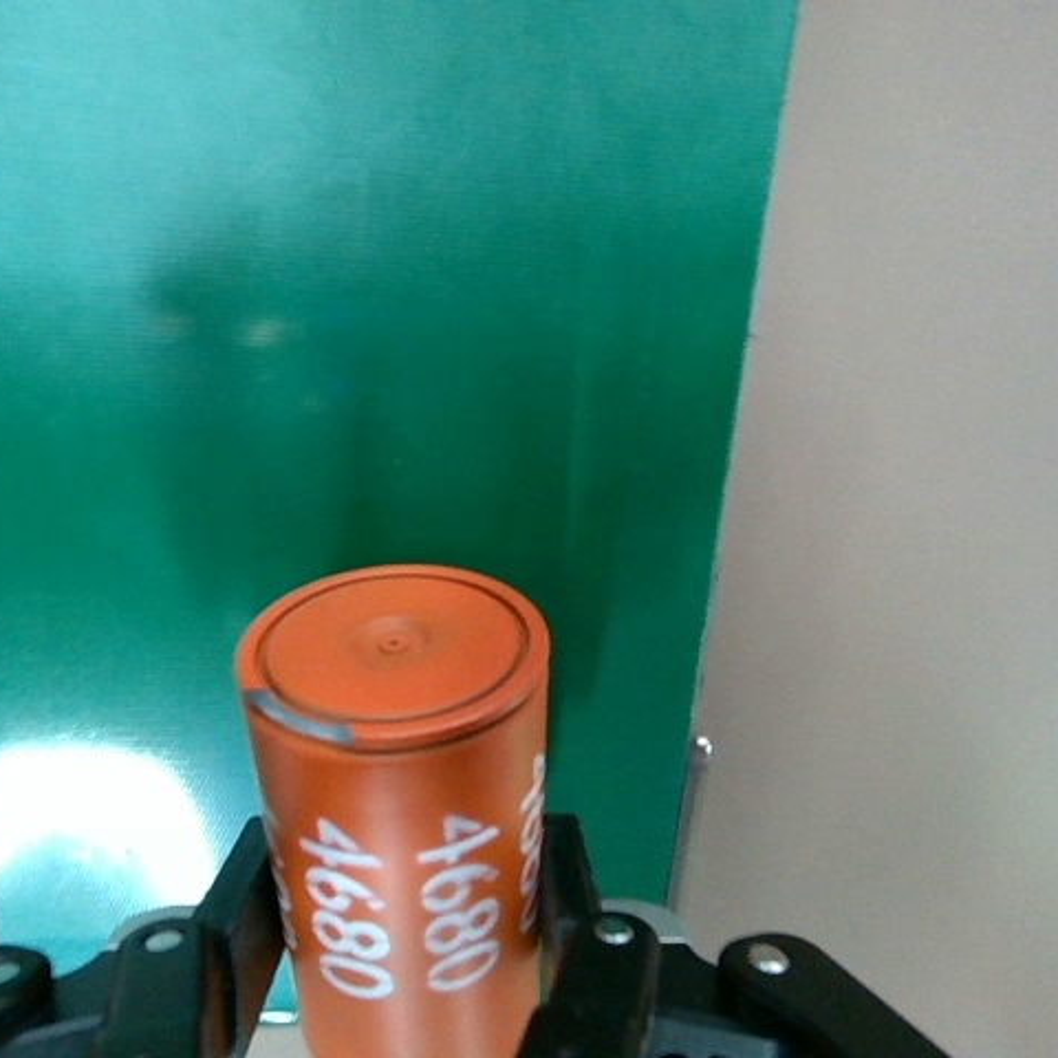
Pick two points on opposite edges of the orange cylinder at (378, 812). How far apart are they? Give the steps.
Real span ≈ 4.0 cm
Edge pixels: (265, 812), (541, 812)
Span in the image = 541 − 265 = 276 px
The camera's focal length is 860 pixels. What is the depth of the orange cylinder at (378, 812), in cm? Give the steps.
Depth = focal length × real span ÷ span in the image = 860 × 4.0 ÷ 276 = 12.5 cm
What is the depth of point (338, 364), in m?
0.15
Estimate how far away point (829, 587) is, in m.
0.26
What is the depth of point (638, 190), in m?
0.15
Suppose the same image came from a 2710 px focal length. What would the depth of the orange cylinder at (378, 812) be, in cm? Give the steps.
Depth = focal length × real span ÷ span in the image = 2710 × 4.0 ÷ 276 = 39.3 cm
